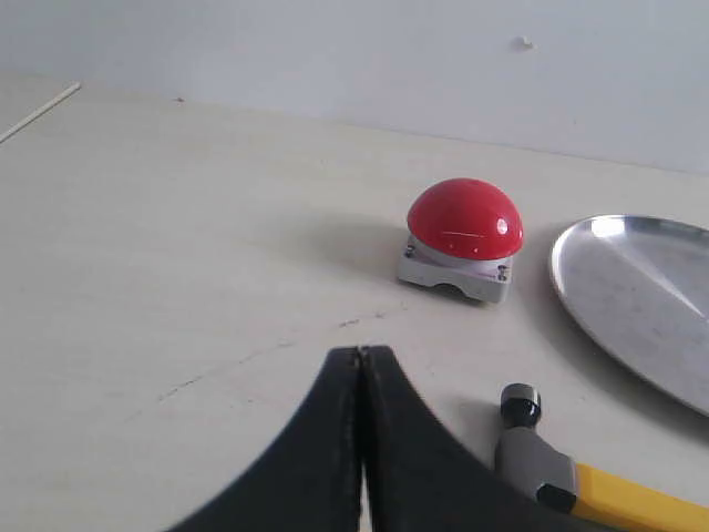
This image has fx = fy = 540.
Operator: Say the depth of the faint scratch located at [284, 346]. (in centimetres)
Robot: ~36.4 centimeters.
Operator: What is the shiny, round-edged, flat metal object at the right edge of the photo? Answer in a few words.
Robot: A silver plate or tray
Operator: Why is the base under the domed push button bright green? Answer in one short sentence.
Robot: The base under the domed button isn't green; it is light grey or white.
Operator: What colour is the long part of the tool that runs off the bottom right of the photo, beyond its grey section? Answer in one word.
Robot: Yellow
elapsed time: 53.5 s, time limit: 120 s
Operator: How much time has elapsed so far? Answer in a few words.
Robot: 53.5 s
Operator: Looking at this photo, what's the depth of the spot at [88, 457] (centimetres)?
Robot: ~28.5 centimeters.
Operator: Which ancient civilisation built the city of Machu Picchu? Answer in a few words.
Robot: The Inca
